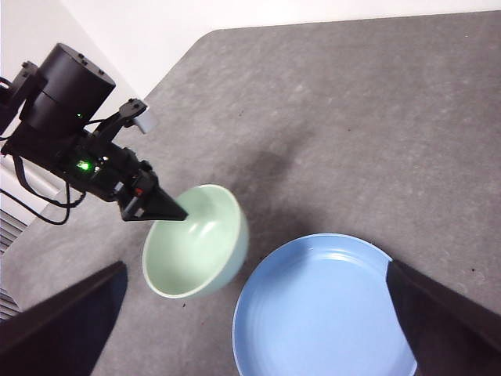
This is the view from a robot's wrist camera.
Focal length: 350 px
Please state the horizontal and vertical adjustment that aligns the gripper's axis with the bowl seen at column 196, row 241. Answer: The in-plane displacement from the gripper axis to the bowl seen at column 196, row 241 amounts to 0.08 m left and 0.16 m down.
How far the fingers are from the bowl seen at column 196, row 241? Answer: Measured at the fingertips, my distance to the bowl seen at column 196, row 241 is 0.34 m.
